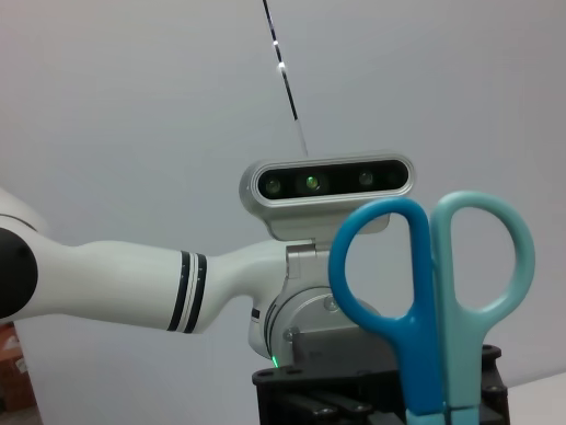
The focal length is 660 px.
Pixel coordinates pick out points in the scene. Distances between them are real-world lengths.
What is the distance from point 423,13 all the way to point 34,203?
52.0cm

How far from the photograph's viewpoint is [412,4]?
31.58 inches

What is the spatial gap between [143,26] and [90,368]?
0.416 metres

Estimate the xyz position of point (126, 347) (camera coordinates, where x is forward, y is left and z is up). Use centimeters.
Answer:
(80.1, 18.9, -16.3)

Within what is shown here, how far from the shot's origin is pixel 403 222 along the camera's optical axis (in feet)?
2.692

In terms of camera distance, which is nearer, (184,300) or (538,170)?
(184,300)

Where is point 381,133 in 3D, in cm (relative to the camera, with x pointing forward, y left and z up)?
(81.0, -12.0, 9.7)

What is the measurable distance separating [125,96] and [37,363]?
0.337m

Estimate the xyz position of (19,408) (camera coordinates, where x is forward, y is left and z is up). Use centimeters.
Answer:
(425.9, 168.2, -124.7)

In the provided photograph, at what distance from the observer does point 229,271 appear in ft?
1.516

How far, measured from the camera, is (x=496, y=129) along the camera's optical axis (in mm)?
806

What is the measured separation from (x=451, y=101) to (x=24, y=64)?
0.514m

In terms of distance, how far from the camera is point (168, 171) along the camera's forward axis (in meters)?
0.803

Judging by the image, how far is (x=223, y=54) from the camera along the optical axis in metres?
0.801

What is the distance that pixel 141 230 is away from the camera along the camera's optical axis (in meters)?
0.803

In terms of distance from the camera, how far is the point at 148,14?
0.798 meters

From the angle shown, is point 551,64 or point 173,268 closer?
point 173,268

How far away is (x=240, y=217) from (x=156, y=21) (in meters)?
0.256

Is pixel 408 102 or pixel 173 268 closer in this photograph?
pixel 173 268

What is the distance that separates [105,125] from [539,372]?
0.608 m

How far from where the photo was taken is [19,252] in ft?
1.323
